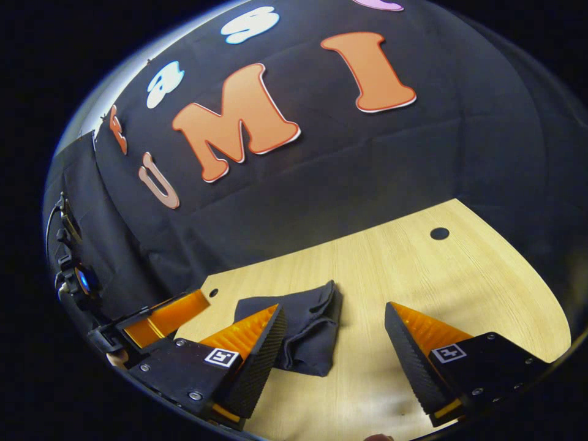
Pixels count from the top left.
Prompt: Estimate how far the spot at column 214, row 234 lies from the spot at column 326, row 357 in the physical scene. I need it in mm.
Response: About 663mm.

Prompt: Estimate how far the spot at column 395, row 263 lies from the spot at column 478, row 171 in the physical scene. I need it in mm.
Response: About 449mm.

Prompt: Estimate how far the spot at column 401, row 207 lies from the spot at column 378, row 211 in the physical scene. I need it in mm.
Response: About 80mm.

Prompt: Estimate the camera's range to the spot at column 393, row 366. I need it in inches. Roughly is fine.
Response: About 8in.

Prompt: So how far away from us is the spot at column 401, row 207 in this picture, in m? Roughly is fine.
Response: About 0.55m.

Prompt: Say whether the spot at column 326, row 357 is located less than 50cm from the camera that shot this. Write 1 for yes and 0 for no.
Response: 1

